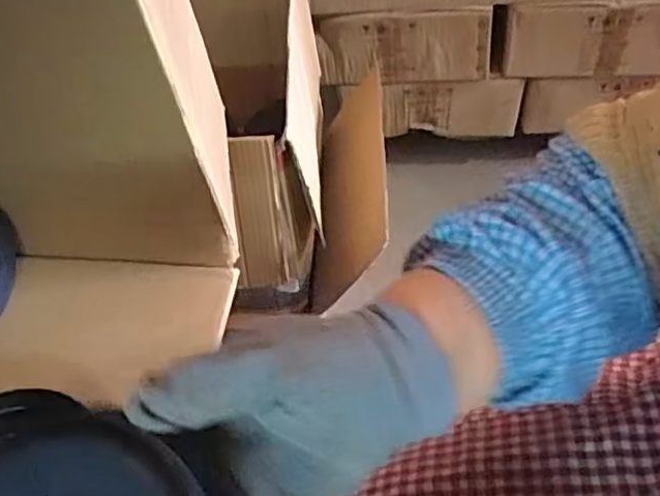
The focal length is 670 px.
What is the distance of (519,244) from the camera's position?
324mm

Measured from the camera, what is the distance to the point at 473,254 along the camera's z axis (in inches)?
12.99

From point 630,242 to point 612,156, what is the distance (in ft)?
0.155

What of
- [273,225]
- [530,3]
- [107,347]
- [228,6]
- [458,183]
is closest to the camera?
[107,347]

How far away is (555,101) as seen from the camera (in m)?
1.626

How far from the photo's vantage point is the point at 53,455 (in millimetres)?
265

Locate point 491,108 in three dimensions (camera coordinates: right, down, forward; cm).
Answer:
(41.9, -36.2, 170.9)

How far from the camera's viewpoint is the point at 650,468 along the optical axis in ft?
1.279

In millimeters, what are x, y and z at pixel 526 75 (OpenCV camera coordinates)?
(465, -411, 1564)

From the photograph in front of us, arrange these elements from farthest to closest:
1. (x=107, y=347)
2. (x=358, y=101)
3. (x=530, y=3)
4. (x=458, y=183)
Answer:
(x=458, y=183) > (x=358, y=101) > (x=530, y=3) > (x=107, y=347)

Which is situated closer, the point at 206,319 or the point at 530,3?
the point at 206,319

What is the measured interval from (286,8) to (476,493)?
0.990 meters

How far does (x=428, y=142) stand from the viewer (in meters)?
1.726

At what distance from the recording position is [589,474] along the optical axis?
1.288 ft

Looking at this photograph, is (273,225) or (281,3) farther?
(281,3)

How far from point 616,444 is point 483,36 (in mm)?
1253

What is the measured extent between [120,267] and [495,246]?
1.434ft

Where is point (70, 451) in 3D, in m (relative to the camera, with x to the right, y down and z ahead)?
(-0.100, 0.078, 0.263)

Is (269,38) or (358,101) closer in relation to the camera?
(269,38)

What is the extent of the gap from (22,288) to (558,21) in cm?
126.4

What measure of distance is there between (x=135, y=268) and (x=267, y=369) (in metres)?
0.423

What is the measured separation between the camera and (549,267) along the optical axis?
0.318 m

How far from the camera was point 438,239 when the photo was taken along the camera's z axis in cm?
35.2
